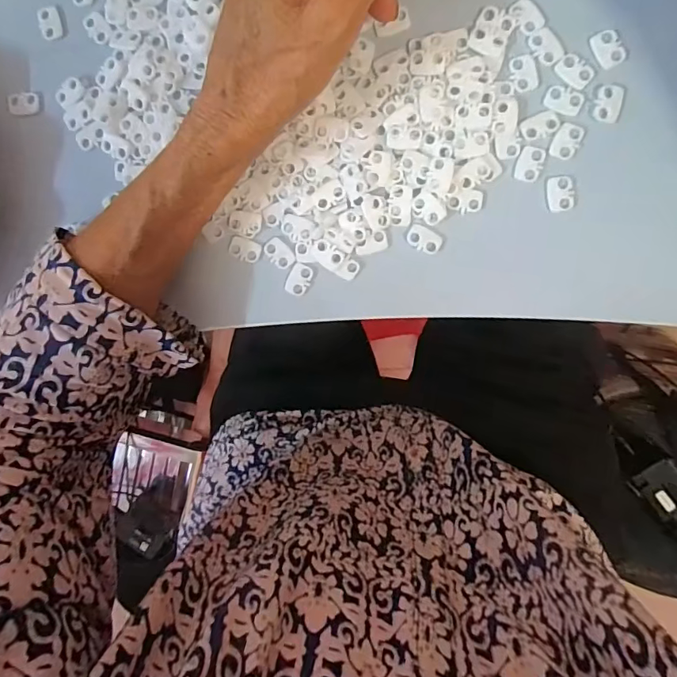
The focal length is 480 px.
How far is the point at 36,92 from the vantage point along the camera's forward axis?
0.829 ft

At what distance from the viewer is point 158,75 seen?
24.2 cm

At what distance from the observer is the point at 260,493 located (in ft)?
1.133

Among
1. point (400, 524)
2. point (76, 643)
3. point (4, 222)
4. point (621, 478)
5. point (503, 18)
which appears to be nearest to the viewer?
point (76, 643)

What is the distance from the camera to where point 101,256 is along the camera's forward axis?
222 mm

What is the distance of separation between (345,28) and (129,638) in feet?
0.901

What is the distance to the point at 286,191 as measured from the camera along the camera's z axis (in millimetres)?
256

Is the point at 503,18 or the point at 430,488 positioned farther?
the point at 430,488

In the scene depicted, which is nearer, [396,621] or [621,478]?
[396,621]

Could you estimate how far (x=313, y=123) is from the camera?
0.246 m

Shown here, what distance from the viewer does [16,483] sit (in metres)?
0.228

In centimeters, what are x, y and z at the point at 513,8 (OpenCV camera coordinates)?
(8.9, -17.0, 23.4)

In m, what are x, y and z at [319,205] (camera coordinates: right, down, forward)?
(-0.011, -0.074, 0.255)

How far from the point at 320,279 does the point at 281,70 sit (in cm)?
11.5

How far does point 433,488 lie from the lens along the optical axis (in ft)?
1.157

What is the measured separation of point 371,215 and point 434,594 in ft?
0.664

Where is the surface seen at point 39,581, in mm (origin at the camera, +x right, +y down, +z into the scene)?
(-129, 102, 210)

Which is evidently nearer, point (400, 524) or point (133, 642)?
point (133, 642)

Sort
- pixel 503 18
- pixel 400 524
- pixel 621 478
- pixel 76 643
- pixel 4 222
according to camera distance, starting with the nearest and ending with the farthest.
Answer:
pixel 76 643 < pixel 503 18 < pixel 4 222 < pixel 400 524 < pixel 621 478

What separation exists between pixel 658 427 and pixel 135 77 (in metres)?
0.732

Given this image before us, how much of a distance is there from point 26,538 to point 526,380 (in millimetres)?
439

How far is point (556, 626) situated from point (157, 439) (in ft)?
2.566

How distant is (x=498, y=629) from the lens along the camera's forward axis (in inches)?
10.45
